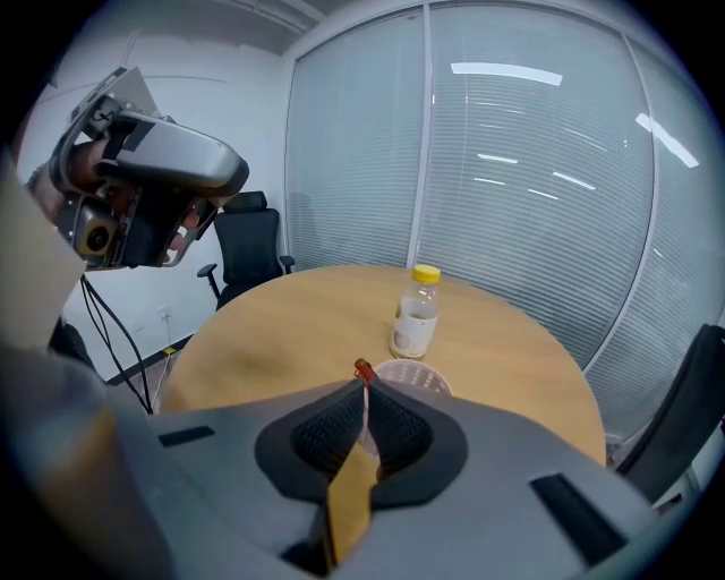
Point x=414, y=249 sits 83.0 centimetres from the camera.
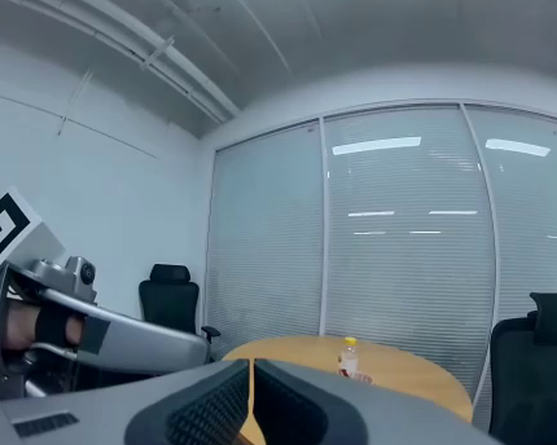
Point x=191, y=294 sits 152.2 centimetres from the camera.
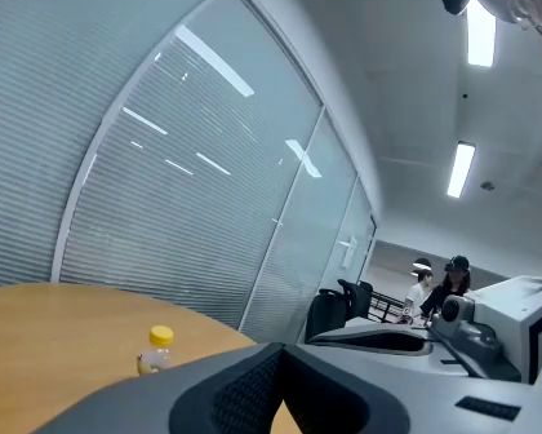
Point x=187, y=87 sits 78.5 centimetres from the camera.
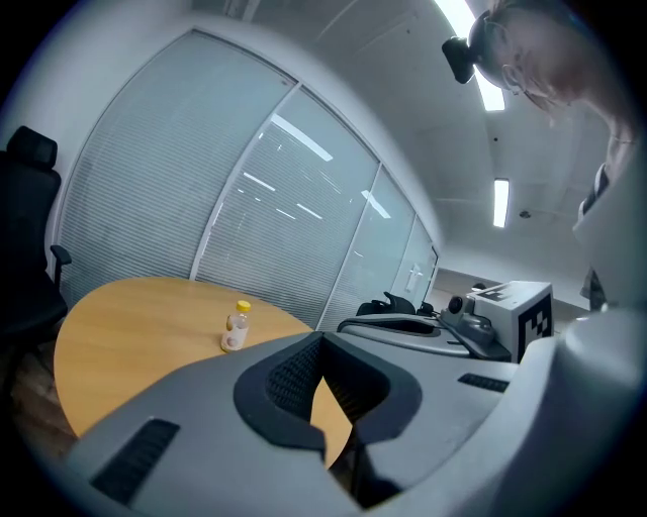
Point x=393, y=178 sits 160.6 centimetres from the camera.
